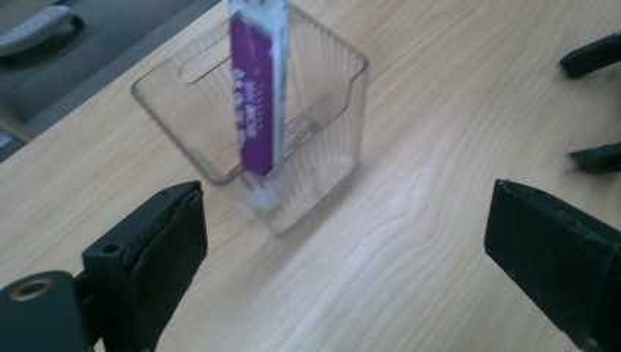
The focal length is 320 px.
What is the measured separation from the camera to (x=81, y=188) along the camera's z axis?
30.1 cm

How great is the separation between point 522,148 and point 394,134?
10.1 cm

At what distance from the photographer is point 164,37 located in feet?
4.603

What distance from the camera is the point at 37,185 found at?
310mm

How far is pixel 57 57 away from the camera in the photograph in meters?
1.444

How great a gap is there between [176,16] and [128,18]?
0.848 feet

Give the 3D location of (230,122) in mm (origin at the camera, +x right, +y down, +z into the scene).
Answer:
(-63, -42, 250)

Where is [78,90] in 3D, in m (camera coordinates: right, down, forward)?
(-0.969, -0.358, 1.313)

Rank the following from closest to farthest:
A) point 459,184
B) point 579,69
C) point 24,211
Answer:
point 459,184 → point 579,69 → point 24,211

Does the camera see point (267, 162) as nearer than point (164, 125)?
No

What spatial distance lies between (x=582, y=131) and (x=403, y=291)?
197 mm

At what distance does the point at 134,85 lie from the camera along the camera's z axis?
0.592 feet

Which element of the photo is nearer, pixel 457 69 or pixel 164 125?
pixel 164 125

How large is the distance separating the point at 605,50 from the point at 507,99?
0.076m

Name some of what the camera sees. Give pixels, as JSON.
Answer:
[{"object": "clear plastic box", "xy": [322, 147]}]

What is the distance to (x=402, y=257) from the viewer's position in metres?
0.229

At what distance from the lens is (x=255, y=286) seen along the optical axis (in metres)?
0.234

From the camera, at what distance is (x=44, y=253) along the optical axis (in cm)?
27.4
